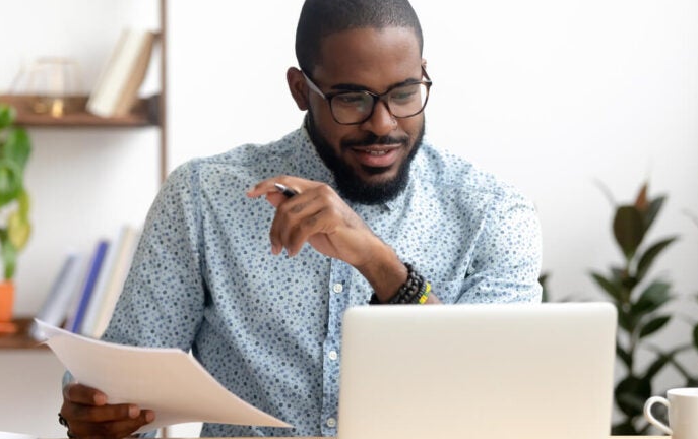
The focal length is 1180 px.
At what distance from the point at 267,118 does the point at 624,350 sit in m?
1.09

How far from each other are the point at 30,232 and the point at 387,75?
4.73 feet

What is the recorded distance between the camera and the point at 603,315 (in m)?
1.13

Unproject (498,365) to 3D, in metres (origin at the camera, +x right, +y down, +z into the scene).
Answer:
(0.14, 0.14, 1.13)

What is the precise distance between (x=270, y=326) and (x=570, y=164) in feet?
5.02

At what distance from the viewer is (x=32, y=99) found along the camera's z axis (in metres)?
2.97

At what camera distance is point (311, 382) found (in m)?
1.77

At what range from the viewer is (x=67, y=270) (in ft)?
9.61

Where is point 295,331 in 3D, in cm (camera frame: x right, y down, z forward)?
(-8, 17, 178)

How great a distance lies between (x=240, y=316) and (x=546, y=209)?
58.6 inches

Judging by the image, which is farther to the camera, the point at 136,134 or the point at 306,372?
the point at 136,134

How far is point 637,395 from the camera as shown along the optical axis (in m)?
2.91

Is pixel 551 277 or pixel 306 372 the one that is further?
pixel 551 277

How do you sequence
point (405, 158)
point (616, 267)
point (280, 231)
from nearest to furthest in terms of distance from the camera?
point (280, 231) < point (405, 158) < point (616, 267)

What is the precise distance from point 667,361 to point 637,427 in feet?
0.72

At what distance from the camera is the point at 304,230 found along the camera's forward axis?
153 cm

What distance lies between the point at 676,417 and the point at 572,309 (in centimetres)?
34

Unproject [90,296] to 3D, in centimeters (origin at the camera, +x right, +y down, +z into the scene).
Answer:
(-62, 19, 285)

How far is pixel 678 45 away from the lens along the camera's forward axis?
3.12 metres

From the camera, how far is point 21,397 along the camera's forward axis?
3.03 meters

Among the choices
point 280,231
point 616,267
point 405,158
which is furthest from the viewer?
point 616,267

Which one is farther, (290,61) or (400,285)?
(290,61)

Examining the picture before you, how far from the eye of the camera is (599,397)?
115 centimetres
